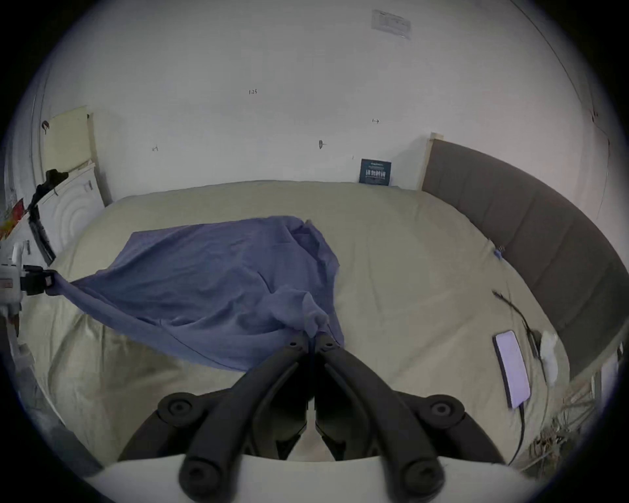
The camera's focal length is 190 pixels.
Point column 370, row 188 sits 81.8 cm from the camera.
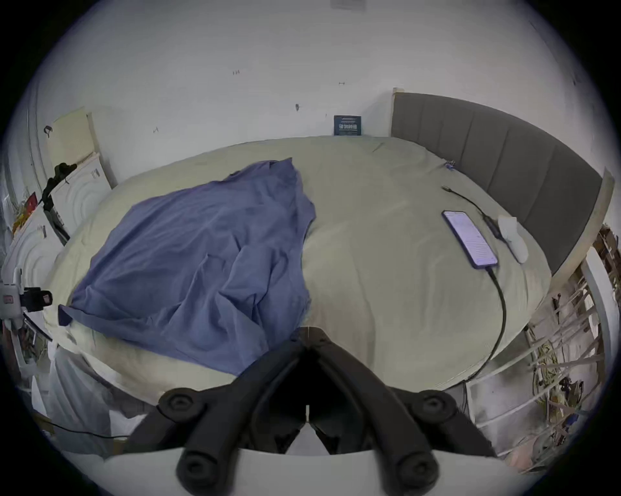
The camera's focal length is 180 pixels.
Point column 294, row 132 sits 98.9 cm from the camera.
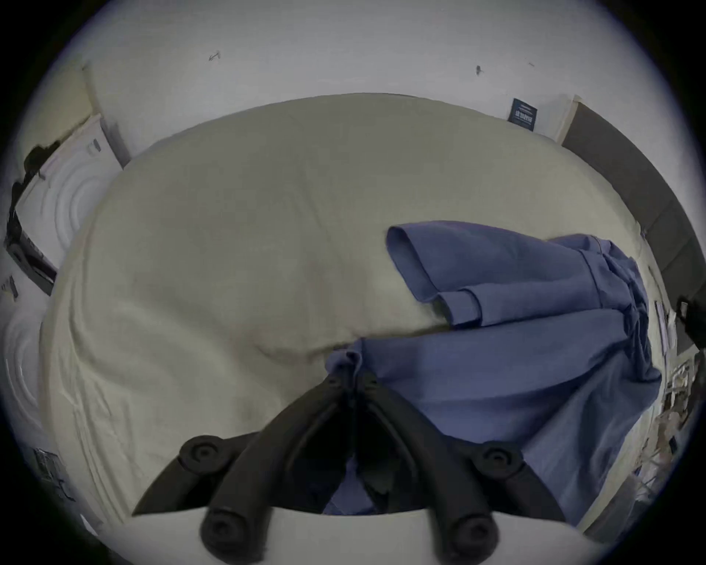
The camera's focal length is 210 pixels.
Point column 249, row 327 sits 11.9 cm from the camera.
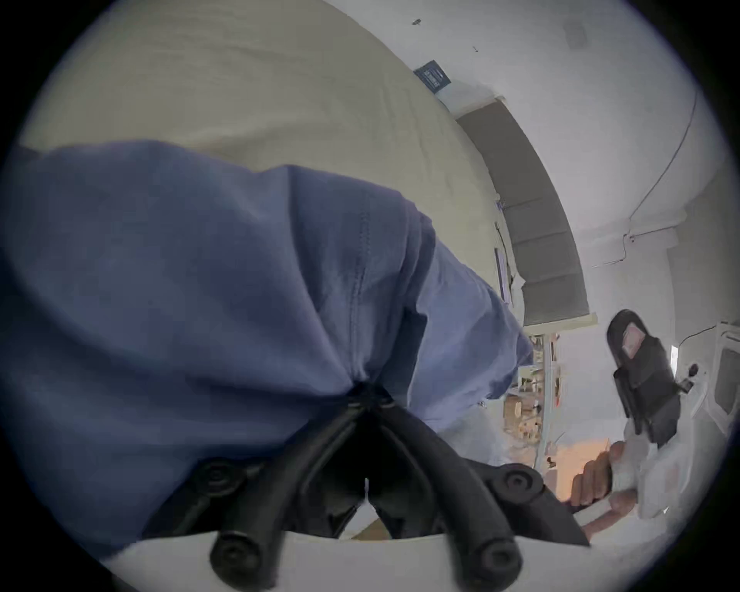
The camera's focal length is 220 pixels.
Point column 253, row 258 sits 7.3 cm from the camera.
